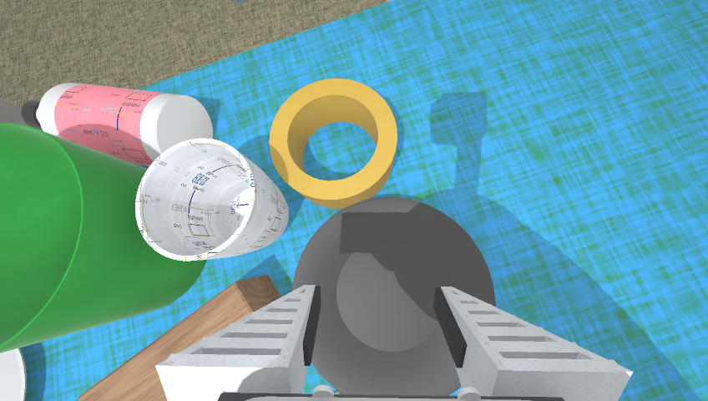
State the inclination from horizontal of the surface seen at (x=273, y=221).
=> ~86°
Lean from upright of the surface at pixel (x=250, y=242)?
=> ~2°
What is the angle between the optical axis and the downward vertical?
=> ~12°
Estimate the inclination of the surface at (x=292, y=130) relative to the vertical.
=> ~1°
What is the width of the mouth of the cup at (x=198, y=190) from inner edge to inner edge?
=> ~7 centimeters
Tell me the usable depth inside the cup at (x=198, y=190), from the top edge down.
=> ~9 centimeters
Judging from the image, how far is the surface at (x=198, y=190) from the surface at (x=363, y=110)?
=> ~15 centimeters
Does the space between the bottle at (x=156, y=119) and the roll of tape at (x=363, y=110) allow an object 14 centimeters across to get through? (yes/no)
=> No
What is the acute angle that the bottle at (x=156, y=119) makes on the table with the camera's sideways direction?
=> ~10°
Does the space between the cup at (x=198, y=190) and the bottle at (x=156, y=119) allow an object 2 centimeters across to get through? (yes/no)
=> Yes
